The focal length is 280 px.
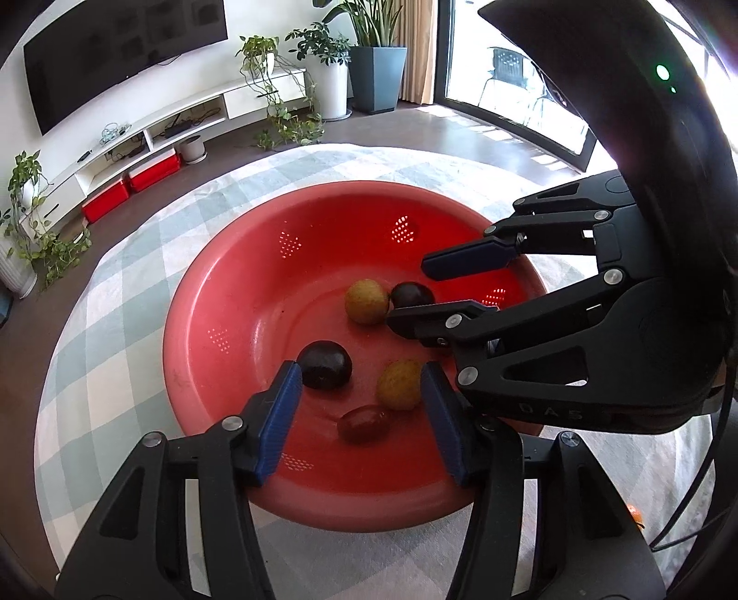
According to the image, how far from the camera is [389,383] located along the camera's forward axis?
13.8 centimetres

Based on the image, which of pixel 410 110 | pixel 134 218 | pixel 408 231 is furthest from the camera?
pixel 410 110

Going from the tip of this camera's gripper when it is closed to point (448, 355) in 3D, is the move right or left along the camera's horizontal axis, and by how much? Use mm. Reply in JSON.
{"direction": "right", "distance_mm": 53}

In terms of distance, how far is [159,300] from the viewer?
0.20m

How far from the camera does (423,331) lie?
0.13m

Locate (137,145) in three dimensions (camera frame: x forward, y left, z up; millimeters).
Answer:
(1198, 1407, 947)

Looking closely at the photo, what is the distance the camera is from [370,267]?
202mm

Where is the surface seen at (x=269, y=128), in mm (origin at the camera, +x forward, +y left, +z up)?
(1574, 593, 1097)

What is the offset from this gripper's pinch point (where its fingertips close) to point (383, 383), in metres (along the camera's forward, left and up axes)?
(0.010, -0.012, -0.010)

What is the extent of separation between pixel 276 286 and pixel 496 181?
0.28 m

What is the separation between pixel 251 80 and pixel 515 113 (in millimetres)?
2000

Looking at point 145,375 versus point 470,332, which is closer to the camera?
point 470,332

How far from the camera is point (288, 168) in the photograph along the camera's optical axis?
320 mm

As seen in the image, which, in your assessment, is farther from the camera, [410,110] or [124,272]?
[410,110]

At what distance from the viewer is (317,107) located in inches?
63.48

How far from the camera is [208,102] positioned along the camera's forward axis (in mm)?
1324

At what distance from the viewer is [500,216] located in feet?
0.83

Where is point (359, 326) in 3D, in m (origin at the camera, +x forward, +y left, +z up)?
(0.181, 0.000, -0.020)

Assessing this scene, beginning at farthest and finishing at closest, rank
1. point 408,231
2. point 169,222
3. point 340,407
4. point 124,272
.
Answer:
point 169,222 → point 124,272 → point 408,231 → point 340,407

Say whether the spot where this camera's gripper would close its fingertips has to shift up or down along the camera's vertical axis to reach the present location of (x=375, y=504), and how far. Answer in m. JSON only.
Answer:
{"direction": "down", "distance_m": 0.033}

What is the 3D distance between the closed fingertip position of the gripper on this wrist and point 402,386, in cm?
2.4

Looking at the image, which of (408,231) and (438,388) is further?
(408,231)

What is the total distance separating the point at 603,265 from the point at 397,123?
6.527ft

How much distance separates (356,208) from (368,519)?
17.6cm

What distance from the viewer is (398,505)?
73mm

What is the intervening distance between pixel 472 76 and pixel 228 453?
9.217 feet

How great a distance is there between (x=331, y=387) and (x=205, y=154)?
1.93 metres
